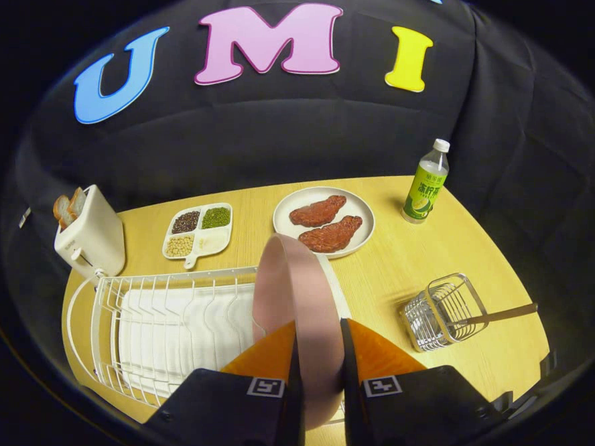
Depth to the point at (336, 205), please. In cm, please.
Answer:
~46.5 cm
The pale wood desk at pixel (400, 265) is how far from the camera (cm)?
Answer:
~35.9 cm
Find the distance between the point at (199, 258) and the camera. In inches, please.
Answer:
~15.4 in
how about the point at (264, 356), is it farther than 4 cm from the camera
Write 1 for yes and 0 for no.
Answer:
1
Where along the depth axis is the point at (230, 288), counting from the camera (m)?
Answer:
~0.334 m
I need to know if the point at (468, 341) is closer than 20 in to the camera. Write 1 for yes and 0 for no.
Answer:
1
